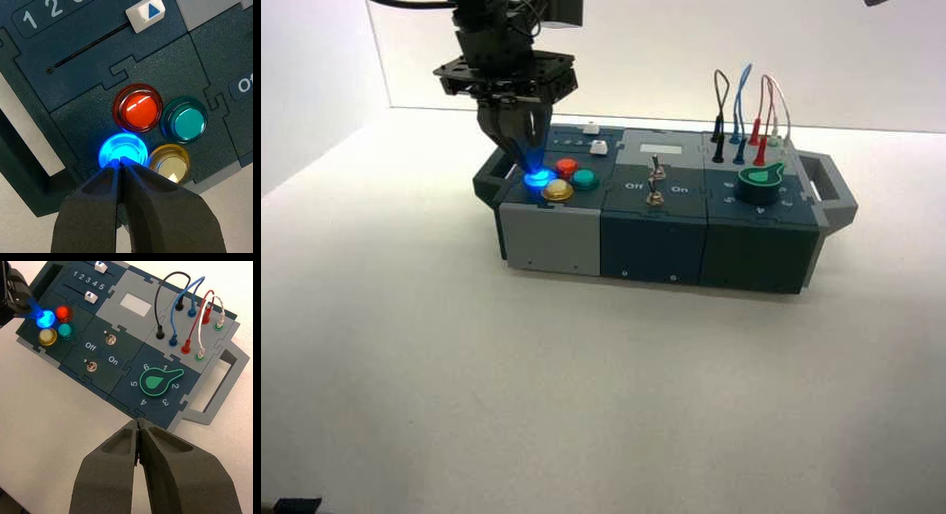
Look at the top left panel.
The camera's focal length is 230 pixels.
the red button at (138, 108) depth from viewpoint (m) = 0.14
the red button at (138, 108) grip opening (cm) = 3
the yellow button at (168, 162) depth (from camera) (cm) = 15
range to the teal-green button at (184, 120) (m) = 0.15
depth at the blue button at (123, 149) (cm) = 15
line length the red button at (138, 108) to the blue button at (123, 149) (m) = 0.03
